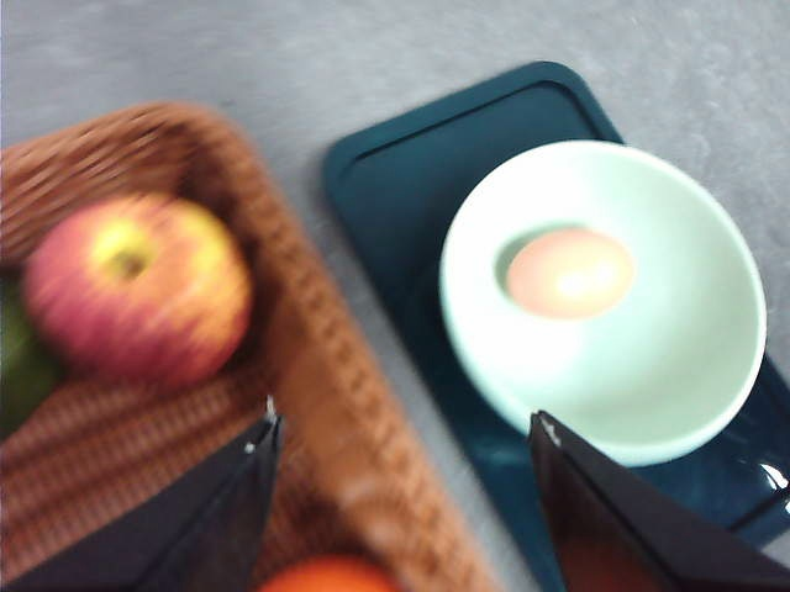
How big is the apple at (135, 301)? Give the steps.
Physical size: about 6.8 cm
Endpoints: (125, 379), (151, 193)
Size in pixels = sqrt((151 - 125)^2 + (379 - 193)^2) = 188 px
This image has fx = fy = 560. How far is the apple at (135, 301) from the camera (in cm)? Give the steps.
Distance = focal length * physical size / size in pixels = 560 * 6.8 / 188 = 20.3 cm
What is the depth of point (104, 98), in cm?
29.0
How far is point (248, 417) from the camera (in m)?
0.25
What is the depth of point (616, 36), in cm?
35.2
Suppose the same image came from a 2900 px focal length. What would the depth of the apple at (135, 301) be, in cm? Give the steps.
Distance = focal length * physical size / size in pixels = 2900 * 6.8 / 188 = 104.9 cm
